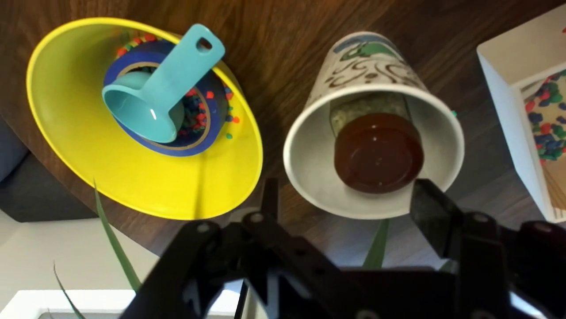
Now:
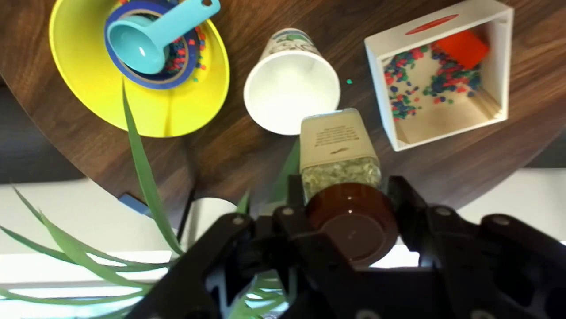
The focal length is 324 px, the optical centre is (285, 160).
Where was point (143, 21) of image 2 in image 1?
[137, 81]
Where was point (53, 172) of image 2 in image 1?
hidden
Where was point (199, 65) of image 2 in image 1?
[230, 118]
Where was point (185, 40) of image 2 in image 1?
[200, 93]
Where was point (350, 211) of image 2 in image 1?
moved
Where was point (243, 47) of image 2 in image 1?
[286, 83]
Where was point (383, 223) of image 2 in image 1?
moved
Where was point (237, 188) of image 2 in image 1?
hidden
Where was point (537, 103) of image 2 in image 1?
out of view
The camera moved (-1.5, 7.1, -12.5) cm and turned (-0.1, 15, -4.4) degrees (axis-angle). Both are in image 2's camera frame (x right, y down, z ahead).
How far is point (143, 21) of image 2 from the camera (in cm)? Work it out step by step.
In image 1: (137, 81)
Lens distortion: small
Corrected for the turn = (137, 81) rotated by (0.1, -15, 4.4) degrees = (26, 50)
Disparity in x = 26 − 143 = -117 px
Pixels from centre = 26 − 285 = -259 px
Depth = (focal length × move right − pixels from centre × move ahead) ÷ disparity = (324 × (-1.5) − (-259) × (-12.5)) ÷ (-117) = (-486 − 3237.5) ÷ (-117) = -3723.5 ÷ (-117) = 31.8 cm
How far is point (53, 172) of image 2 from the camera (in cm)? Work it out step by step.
In image 1: hidden, so can't triangulate
Depth ≈ 113.6 cm
